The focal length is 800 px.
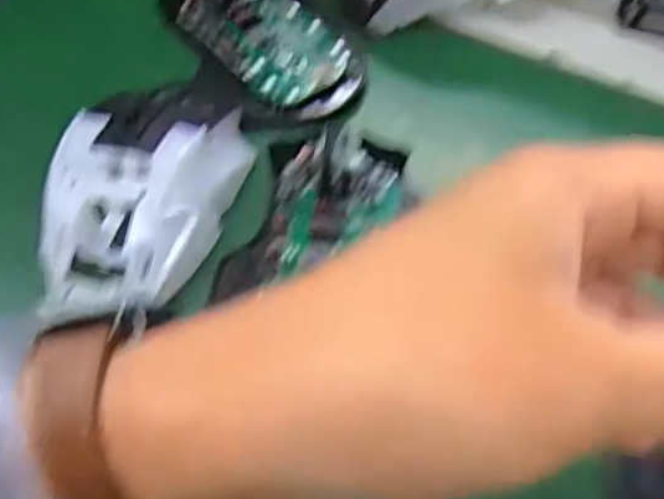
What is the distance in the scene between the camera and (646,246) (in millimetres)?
185

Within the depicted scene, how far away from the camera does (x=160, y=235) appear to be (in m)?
0.288

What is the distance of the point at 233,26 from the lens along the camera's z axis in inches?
14.38

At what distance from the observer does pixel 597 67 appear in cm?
34.7

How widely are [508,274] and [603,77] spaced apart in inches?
9.38

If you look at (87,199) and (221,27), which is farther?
(221,27)

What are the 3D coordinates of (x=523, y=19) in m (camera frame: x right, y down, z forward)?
(0.088, -0.106, 0.365)

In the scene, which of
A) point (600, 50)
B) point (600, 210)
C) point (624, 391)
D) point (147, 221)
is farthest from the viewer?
point (600, 50)

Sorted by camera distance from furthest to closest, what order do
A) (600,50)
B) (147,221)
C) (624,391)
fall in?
(600,50), (147,221), (624,391)

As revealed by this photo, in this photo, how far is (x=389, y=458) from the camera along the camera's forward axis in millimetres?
127

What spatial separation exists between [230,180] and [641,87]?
0.593 feet

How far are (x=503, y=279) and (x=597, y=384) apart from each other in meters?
0.023

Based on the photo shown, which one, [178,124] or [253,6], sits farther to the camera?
[253,6]

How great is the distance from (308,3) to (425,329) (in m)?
0.283

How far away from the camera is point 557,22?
1.188 feet

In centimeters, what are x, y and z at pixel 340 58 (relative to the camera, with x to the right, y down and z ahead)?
(0.4, -8.6, 35.6)

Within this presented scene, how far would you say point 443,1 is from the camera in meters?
0.361

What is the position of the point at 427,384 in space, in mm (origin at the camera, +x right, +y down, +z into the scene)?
(15, 21, 126)

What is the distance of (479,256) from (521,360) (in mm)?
20

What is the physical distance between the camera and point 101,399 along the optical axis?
135mm

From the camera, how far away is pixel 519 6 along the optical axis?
0.369 m

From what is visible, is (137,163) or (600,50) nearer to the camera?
(137,163)

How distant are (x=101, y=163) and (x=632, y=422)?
221 mm
